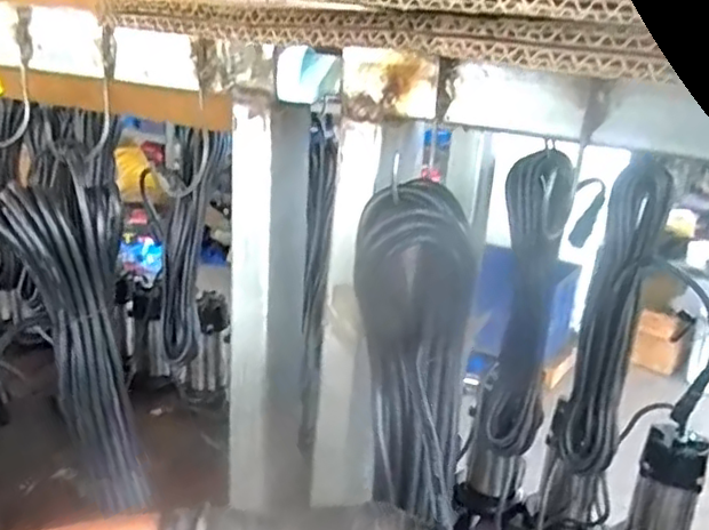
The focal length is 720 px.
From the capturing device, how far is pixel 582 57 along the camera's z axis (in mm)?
221

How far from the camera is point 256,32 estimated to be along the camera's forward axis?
0.29 m

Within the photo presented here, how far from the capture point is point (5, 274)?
120.4 cm

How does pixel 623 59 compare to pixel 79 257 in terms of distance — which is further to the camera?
pixel 79 257

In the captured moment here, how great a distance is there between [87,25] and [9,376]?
3.496 feet

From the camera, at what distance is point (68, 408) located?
0.62 m

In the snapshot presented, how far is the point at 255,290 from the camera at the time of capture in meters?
0.59

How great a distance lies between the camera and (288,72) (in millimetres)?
515

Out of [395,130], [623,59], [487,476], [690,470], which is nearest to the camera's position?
[623,59]

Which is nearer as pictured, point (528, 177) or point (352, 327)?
point (352, 327)

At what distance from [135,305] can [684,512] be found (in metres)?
1.06

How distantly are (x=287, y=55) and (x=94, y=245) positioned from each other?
0.718ft

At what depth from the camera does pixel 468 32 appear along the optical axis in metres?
0.24

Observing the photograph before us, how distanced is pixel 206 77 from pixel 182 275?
50.8cm

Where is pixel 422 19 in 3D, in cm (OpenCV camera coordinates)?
(2.3, -8.5, 25.0)

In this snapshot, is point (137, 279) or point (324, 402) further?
point (137, 279)

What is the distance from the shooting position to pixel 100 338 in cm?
60.8

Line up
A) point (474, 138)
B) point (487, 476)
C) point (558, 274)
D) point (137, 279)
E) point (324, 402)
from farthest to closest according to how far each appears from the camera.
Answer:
point (137, 279) > point (487, 476) > point (558, 274) > point (474, 138) > point (324, 402)

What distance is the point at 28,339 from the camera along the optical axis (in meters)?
1.53

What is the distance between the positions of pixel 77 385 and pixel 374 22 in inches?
18.44

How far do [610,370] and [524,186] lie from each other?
0.22 m

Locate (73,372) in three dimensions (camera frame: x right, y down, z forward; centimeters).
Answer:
(-23.5, 9.0, 60.6)

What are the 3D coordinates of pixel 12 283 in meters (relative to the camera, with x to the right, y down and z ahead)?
(-0.573, 0.032, 1.212)
